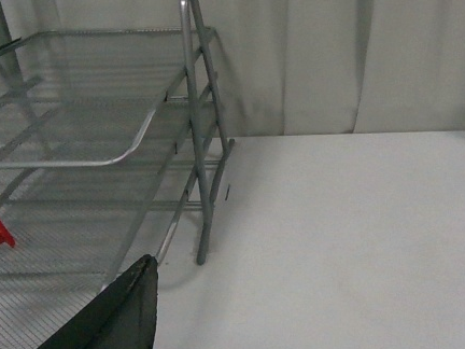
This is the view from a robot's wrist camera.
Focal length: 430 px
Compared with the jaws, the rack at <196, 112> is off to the left.
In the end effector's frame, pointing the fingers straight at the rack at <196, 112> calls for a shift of 9 cm to the left and 11 cm down.
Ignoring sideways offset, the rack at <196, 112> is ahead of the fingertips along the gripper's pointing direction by 32 cm.
